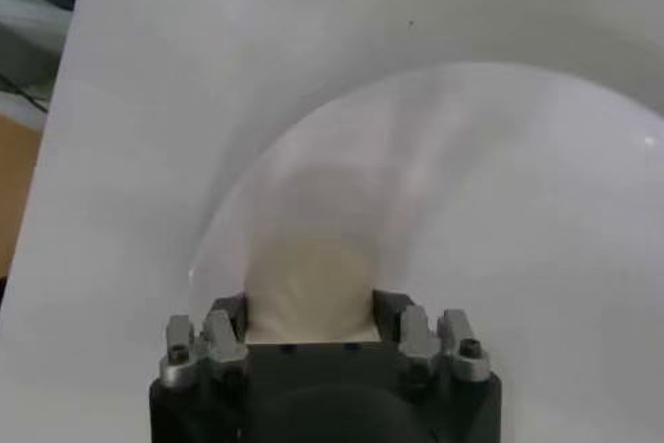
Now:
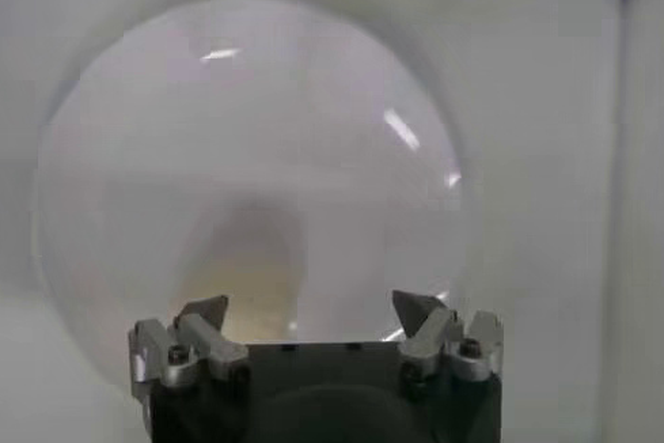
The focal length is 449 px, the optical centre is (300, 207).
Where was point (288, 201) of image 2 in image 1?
[502, 346]
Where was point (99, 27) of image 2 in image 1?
[278, 90]
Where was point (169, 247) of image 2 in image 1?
hidden
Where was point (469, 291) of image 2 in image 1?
out of view
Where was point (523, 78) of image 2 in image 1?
out of view
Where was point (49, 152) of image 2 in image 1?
[206, 260]
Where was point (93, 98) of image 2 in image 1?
[264, 192]
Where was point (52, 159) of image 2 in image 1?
[208, 268]
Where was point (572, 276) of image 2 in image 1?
out of view
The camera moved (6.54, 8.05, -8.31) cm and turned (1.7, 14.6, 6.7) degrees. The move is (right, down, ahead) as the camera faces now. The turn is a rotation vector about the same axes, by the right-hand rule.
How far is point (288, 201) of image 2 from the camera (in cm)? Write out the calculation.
Same point in image 1: (502, 346)
Lens distortion: small
Without the rotation = (502, 346) rotated by (-1.7, -14.6, -6.7) degrees = (392, 333)
Parallax in y = 333 - 201 = 132 px
Pixels from centre = 333 - 207 = 126 px
Depth = (focal length * move down - pixels from centre * move ahead) / parallax = (449 * 8.05 - 126 * (-8.31)) / 132 = (3614.45 - (-1047.06)) / 132 = 4661.51 / 132 = 35.3 cm
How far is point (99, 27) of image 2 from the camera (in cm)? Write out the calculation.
Same point in image 1: (278, 90)
Lens distortion: small
Without the rotation = (278, 90) rotated by (-1.7, -14.6, -6.7) degrees = (146, 109)
Parallax in y = 109 - 27 = 82 px
Pixels from centre = 109 - 207 = -98 px
Depth = (focal length * move down - pixels from centre * move ahead) / parallax = (449 * 8.05 - (-98) * (-8.31)) / 82 = (3614.45 - 814.38) / 82 = 2800.07 / 82 = 34.1 cm
